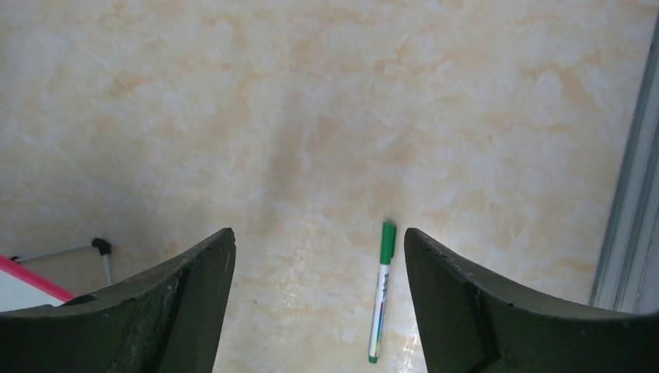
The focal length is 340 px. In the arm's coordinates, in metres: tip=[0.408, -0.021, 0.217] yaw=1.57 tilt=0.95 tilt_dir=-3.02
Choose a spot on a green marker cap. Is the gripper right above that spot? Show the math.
Green marker cap: pixel (388, 248)
Spot straight below the gripper: (357, 222)
Error right in the image ≈ 0.032 m
Error up in the image ≈ -0.026 m
Image right, in the arm's axes = (cos(yaw), sin(yaw)) = (cos(1.57), sin(1.57)) = (0.001, 1.000)
Image up, in the arm's axes = (-sin(yaw), cos(yaw)) = (-1.000, 0.001)
Move = error right × image right + error up × image up = 0.032 × (0.001, 1.000) + (-0.026) × (-1.000, 0.001) = (0.026, 0.032) m
Target = tip + move = (0.408, -0.021) + (0.026, 0.032) = (0.434, 0.011) m
Length of the move = √(0.026² + 0.032²) = 0.041 m
Lined up (within 0.02 m)? 0.041 ≥ 0.02, so no
